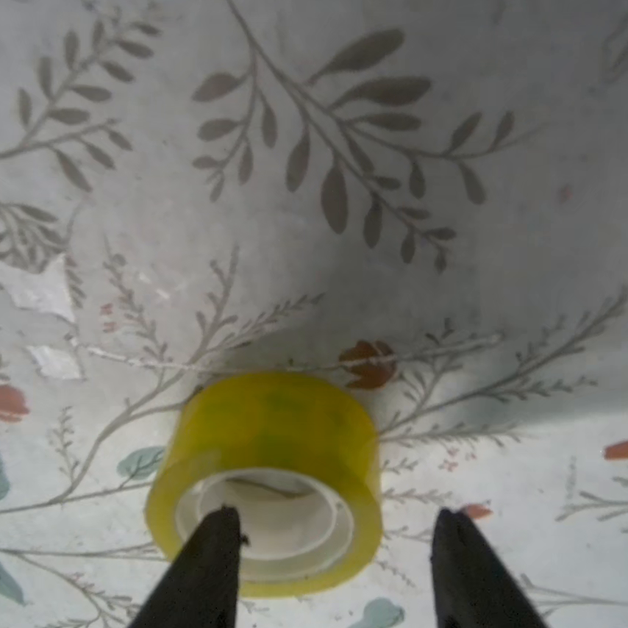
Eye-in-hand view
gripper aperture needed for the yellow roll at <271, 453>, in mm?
45 mm
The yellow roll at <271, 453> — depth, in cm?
9.3 cm
